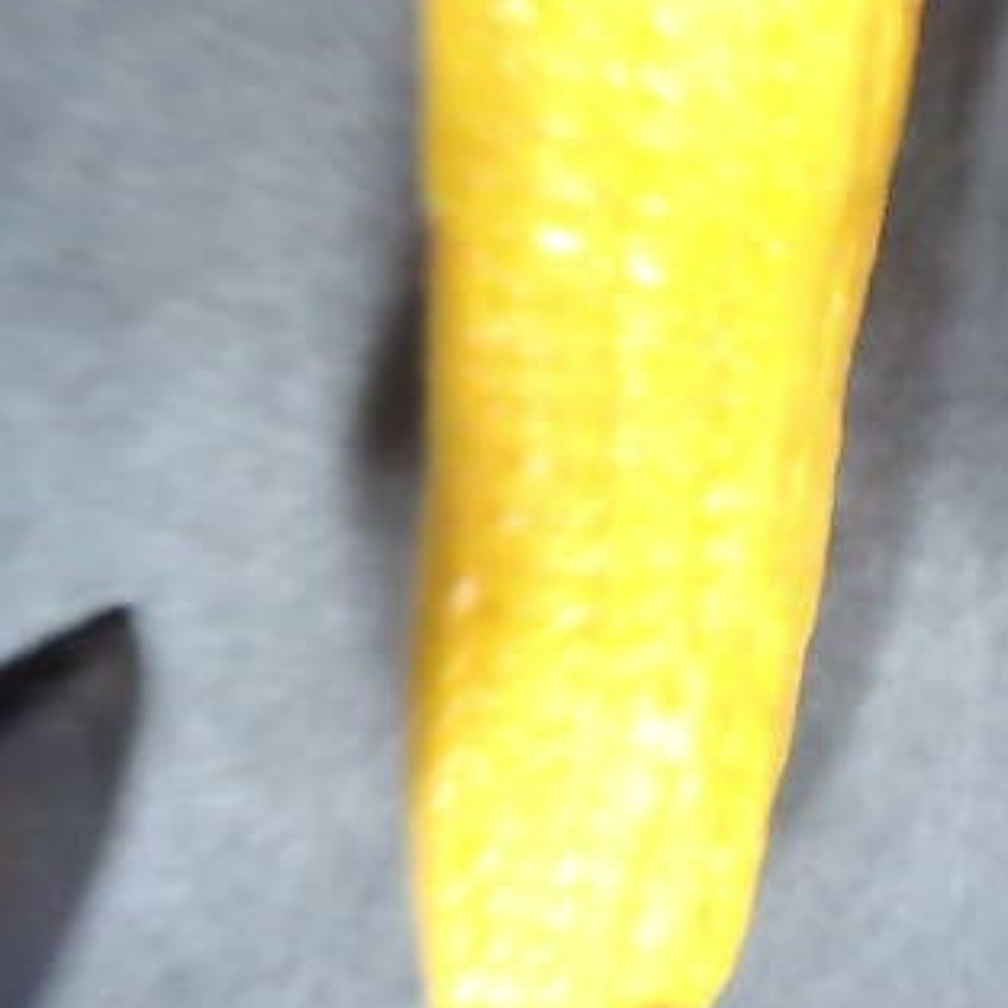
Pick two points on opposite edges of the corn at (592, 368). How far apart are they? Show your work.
Actual span ~ 3.6 cm
Edges: (430, 364), (848, 375)
Span in the image = sqrt((848 - 430)**2 + (375 - 364)**2) = 418 px
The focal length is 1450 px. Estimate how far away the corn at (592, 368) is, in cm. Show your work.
Depth = focal length * actual span / span in the image = 1450 * 3.6 / 418 = 12.5 cm
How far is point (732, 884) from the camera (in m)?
0.131
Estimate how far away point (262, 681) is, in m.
0.162
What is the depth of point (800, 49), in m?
0.111
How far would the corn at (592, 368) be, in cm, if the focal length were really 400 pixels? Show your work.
Depth = focal length * actual span / span in the image = 400 * 3.6 / 418 = 3.4 cm
